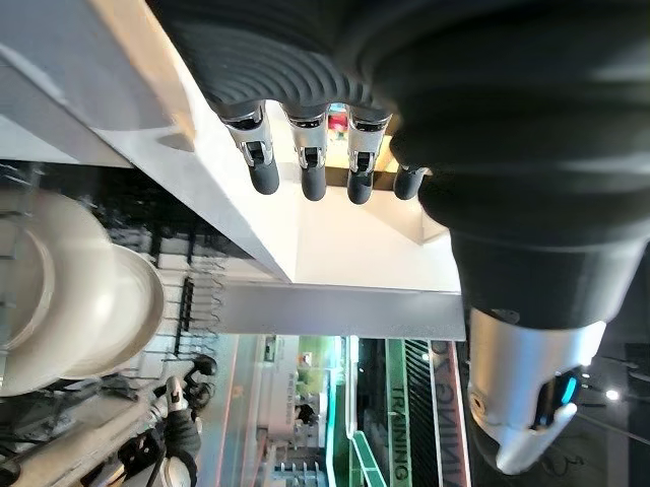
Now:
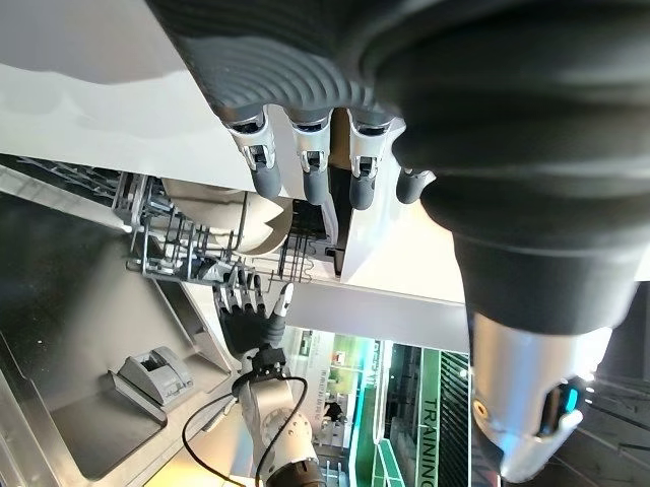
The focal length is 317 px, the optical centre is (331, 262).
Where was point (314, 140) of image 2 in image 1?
moved
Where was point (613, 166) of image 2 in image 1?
on the gripper
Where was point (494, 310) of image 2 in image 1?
on the gripper
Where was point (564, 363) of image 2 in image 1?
on the gripper
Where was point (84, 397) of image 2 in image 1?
out of view
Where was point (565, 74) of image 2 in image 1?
on the gripper
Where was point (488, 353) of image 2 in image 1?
on the gripper
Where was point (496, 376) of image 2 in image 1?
on the gripper
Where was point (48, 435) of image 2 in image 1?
out of view
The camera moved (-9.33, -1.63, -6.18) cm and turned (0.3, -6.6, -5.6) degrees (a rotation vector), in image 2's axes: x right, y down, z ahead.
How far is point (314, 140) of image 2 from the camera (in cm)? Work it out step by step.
In image 1: it moved, so can't triangulate
Estimated depth ~ 14.7 cm
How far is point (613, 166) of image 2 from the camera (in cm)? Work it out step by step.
In image 1: it moves with the camera, so can't triangulate
Estimated depth ~ 4.3 cm
